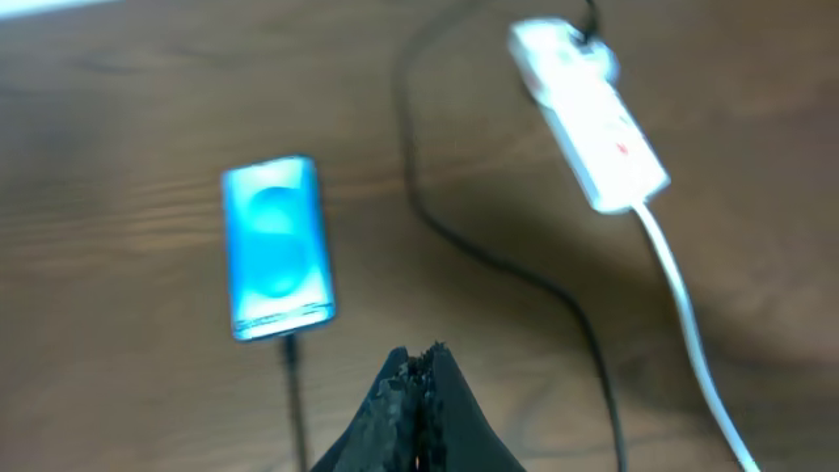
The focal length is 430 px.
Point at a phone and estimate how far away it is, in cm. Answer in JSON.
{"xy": [278, 251], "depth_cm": 34.6}
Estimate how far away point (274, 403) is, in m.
0.313
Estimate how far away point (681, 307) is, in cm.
32.3
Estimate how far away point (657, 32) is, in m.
0.443
